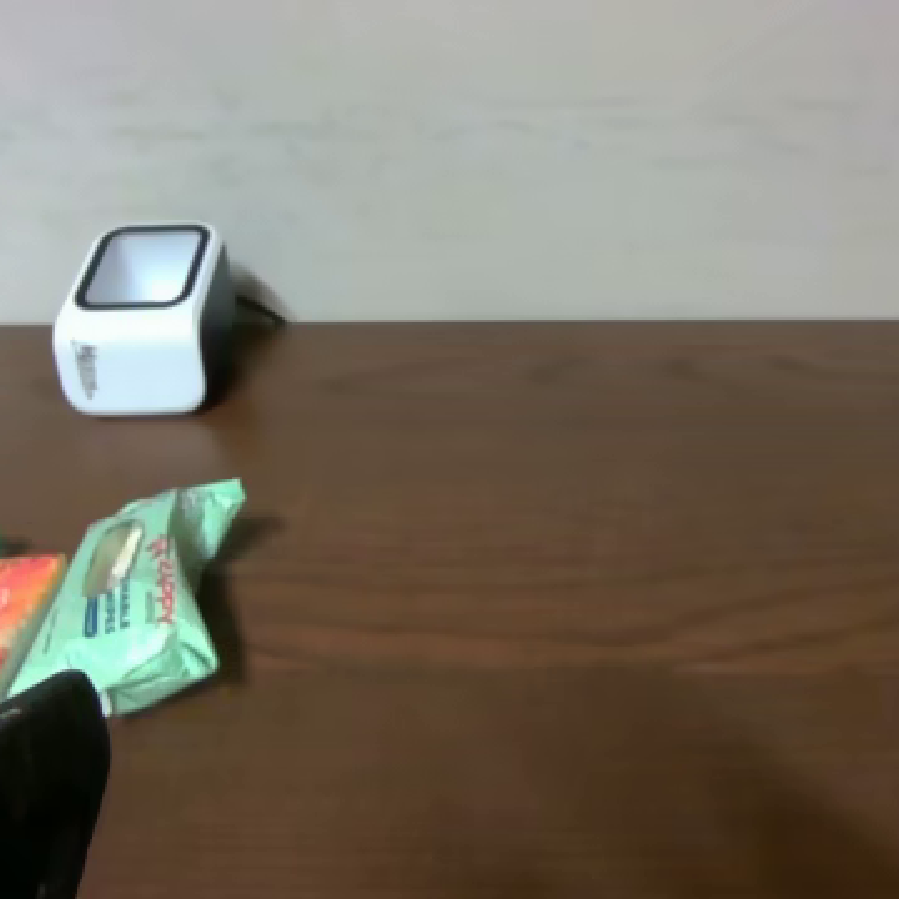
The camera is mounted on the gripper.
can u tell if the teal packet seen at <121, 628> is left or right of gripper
Left.
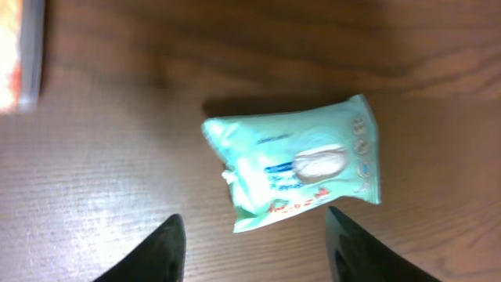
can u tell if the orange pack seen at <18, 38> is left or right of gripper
Left.
